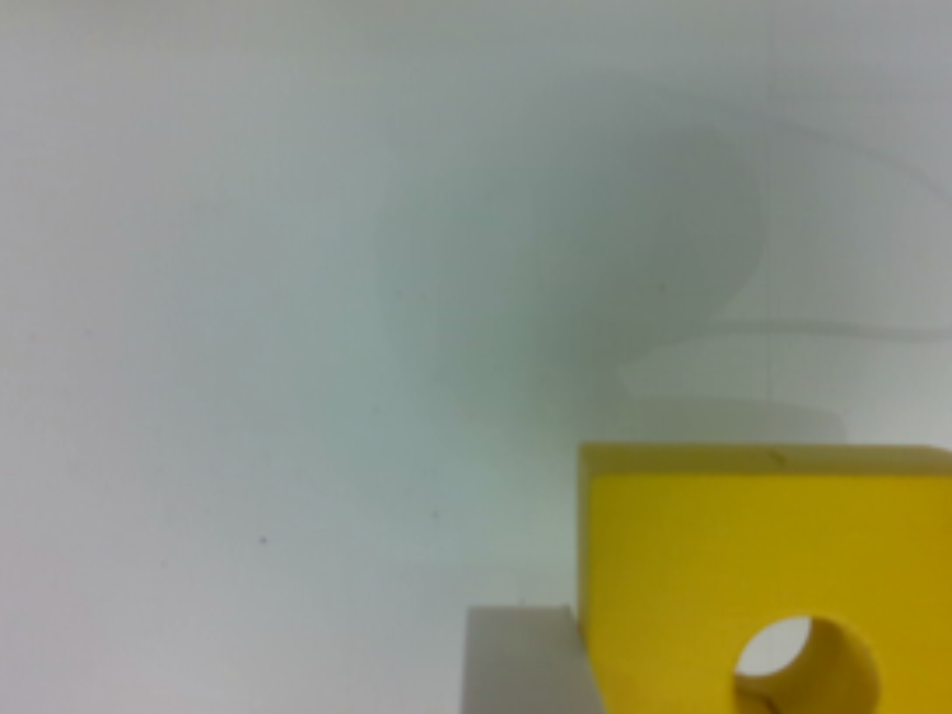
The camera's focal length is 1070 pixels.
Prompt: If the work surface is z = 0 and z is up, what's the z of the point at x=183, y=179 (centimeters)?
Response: approximately 0.0 cm

